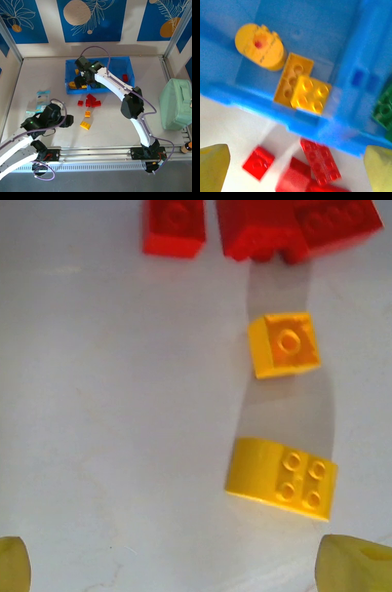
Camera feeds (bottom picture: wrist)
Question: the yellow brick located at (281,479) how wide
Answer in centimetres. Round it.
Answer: 3cm.

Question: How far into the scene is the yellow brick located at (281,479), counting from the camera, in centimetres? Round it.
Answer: 21cm.

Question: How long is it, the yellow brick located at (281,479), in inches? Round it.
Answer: 2in.

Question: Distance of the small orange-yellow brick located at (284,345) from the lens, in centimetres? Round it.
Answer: 22cm.

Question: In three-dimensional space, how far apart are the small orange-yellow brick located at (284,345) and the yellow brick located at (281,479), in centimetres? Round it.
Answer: 7cm.

